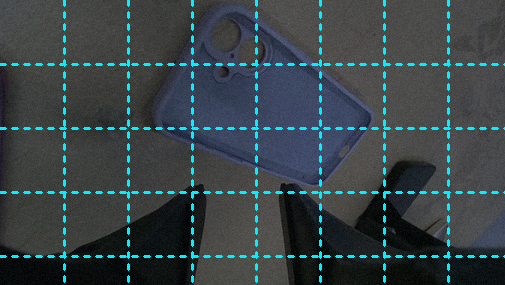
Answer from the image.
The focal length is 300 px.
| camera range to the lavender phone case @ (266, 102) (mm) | 183 |
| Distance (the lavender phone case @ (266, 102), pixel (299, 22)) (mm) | 50 |
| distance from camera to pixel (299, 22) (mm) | 166 |
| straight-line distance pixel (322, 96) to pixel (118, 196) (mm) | 143 |
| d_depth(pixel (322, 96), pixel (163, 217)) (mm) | 103 |
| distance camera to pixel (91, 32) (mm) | 125 |
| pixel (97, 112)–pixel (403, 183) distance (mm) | 291 |
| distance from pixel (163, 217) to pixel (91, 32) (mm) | 85 |
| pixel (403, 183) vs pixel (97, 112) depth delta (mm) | 164 |
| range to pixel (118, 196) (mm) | 173 |
